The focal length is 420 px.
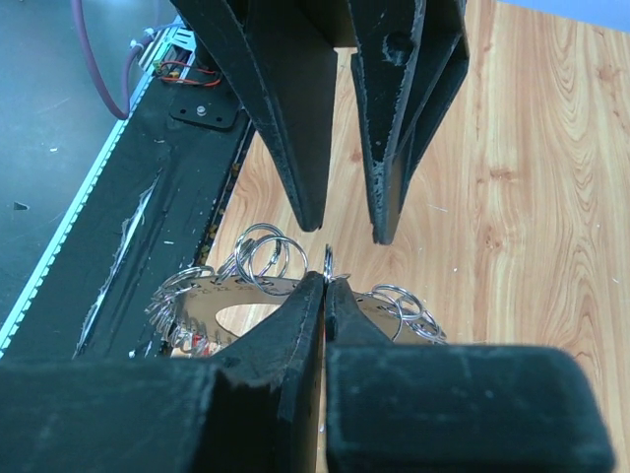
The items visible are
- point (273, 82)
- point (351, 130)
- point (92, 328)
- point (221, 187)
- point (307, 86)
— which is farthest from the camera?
point (351, 130)

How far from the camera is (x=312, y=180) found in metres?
0.167

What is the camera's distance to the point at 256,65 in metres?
0.129

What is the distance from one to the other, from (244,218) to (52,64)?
0.960ft

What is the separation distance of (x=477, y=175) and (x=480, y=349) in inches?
18.57

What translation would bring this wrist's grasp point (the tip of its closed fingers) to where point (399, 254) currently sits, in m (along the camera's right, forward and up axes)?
(0.080, 0.268, -0.001)

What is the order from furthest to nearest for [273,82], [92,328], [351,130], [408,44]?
1. [351,130]
2. [92,328]
3. [273,82]
4. [408,44]

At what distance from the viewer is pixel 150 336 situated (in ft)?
1.215

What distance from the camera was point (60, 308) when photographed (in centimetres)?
37.3

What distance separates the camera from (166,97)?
18.86 inches

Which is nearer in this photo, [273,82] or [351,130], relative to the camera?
[273,82]

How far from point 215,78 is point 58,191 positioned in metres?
0.202

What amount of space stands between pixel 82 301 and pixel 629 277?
0.535 m

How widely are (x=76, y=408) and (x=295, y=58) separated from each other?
0.137 m

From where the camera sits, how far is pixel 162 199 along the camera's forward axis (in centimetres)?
42.6

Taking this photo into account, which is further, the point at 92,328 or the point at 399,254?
the point at 399,254

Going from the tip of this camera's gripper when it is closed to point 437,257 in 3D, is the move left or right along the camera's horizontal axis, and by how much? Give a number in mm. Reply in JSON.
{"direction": "right", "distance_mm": 120}

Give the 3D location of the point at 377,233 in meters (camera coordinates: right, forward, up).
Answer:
(0.024, 0.157, 0.001)

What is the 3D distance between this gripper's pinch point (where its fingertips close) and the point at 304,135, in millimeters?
56

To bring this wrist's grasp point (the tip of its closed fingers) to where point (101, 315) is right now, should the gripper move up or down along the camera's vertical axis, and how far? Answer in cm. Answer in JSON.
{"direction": "down", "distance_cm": 5.1}

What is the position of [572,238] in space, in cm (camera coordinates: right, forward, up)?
(27.9, 43.8, -0.3)

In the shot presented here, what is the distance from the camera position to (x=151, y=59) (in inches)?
19.86

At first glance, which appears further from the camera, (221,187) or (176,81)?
(176,81)

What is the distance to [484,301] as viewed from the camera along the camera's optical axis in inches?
15.78

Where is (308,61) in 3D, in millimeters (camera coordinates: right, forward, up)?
(-2, 156, 65)

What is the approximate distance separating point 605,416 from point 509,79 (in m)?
0.411

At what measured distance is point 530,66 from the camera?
552 millimetres
